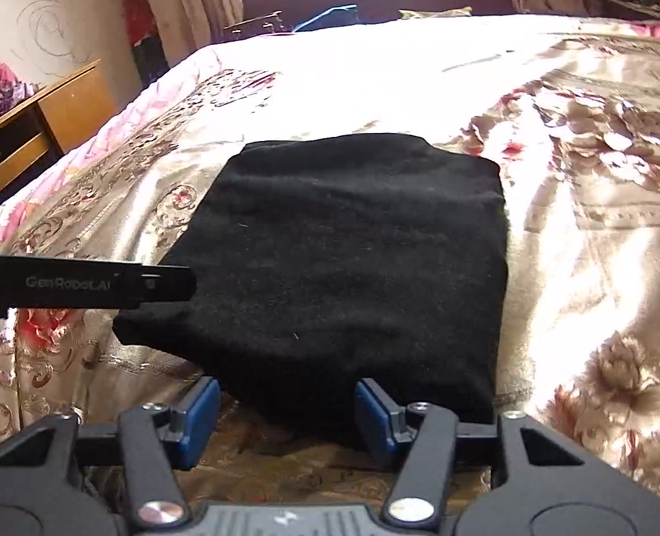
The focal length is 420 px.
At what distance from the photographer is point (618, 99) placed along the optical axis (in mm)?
419

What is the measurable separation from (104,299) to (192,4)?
2.347m

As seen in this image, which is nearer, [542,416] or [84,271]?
[84,271]

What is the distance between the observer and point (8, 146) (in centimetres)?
103.4

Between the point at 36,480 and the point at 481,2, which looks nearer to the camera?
the point at 36,480

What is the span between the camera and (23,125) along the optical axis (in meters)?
1.054

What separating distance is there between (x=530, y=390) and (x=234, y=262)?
18.2 cm

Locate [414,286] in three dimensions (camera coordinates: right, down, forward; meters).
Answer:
(0.041, 0.009, 0.203)

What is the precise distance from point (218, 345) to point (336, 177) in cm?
15.8

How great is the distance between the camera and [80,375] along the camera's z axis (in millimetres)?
279

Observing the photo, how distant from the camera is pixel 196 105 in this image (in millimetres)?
754

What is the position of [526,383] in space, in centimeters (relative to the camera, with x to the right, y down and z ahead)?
(10.2, 5.8, 19.6)

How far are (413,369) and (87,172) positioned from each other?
2.214ft

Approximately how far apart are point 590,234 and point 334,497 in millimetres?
240

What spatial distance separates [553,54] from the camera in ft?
1.934

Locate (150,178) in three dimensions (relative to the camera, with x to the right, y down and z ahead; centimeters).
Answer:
(-22.4, -11.6, 49.3)

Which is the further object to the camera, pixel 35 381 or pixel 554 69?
pixel 554 69

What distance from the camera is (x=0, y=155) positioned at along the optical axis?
3.327ft

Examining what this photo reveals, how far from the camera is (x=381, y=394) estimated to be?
0.114 m

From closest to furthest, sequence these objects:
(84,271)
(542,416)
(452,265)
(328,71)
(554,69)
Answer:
1. (84,271)
2. (542,416)
3. (452,265)
4. (554,69)
5. (328,71)

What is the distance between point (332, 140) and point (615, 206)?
0.235 metres

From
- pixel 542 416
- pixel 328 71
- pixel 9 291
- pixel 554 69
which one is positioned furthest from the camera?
pixel 328 71

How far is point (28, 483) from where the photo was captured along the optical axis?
49 mm
